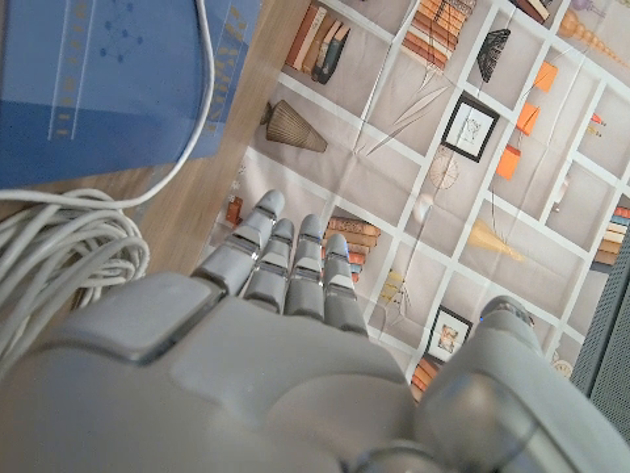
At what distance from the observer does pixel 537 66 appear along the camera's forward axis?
0.616 meters

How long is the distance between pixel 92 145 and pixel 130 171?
8.5 cm

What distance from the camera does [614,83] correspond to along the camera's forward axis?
0.629 m

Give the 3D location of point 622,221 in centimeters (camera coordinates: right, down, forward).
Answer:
(72.3, -3.3, 64.0)

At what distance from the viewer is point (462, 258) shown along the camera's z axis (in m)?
0.614

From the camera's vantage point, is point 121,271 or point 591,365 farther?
point 591,365

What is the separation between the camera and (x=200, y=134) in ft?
0.995

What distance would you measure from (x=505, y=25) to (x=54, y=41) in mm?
778

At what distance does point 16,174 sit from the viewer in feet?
0.476

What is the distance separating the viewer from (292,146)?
0.579 metres

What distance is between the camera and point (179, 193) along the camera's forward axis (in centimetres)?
36.3

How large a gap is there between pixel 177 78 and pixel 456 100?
0.568m

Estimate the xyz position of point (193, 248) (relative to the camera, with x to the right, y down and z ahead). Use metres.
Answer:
(-0.199, 0.020, 0.496)

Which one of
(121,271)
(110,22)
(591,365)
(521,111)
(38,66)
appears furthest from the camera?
(591,365)

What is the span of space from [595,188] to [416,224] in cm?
43.7

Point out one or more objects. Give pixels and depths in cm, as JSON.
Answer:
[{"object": "book", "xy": [80, 79], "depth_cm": 15.6}]

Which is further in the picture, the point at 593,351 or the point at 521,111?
the point at 593,351

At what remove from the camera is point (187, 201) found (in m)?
0.393
